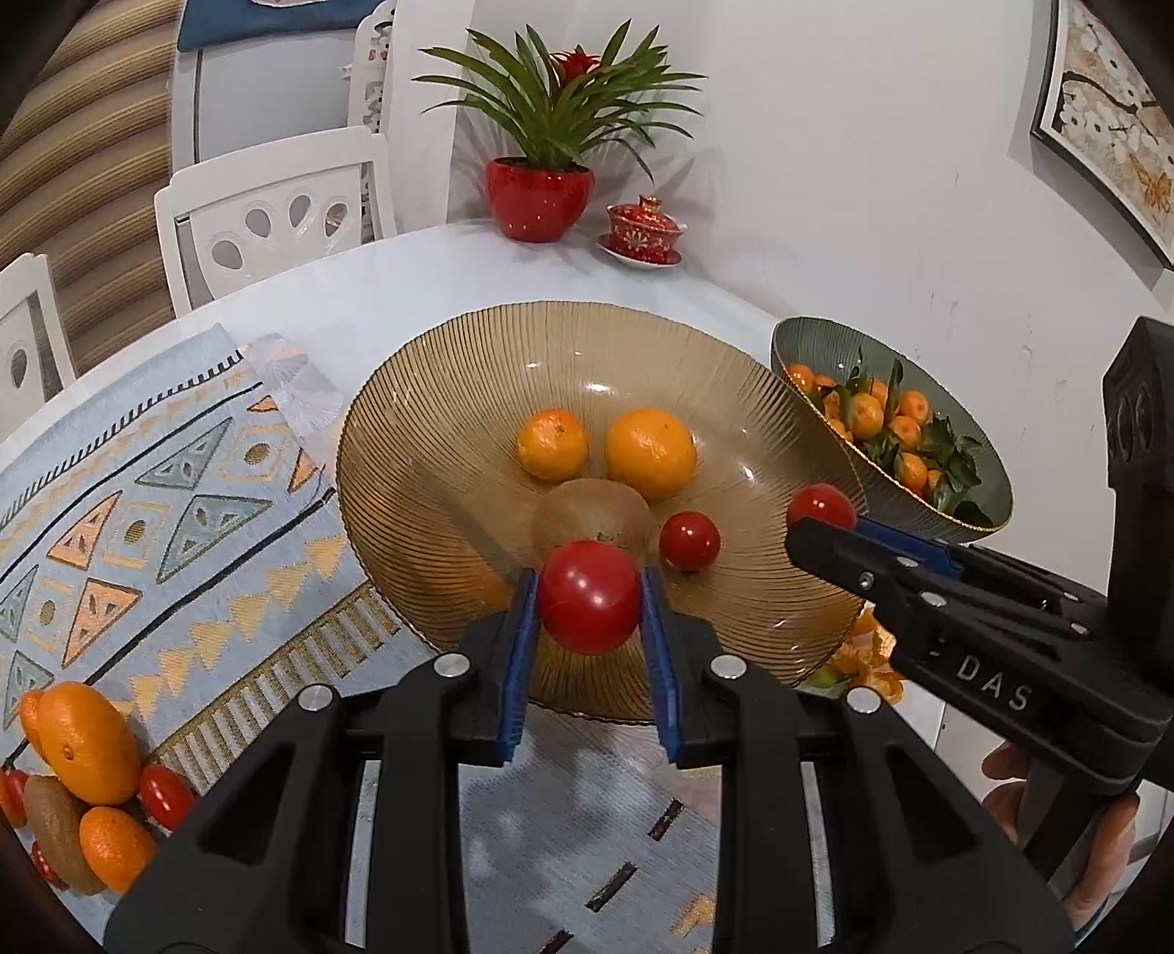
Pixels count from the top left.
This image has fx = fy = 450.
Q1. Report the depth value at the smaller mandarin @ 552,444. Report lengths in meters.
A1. 0.256 m

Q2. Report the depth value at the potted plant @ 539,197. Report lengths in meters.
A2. 0.511 m

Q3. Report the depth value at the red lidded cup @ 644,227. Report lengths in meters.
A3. 0.506 m

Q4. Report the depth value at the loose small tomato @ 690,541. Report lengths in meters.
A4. 0.228 m

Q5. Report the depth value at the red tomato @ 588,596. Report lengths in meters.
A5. 0.105 m

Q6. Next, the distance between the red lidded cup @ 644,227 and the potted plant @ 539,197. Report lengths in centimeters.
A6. 14.3 cm

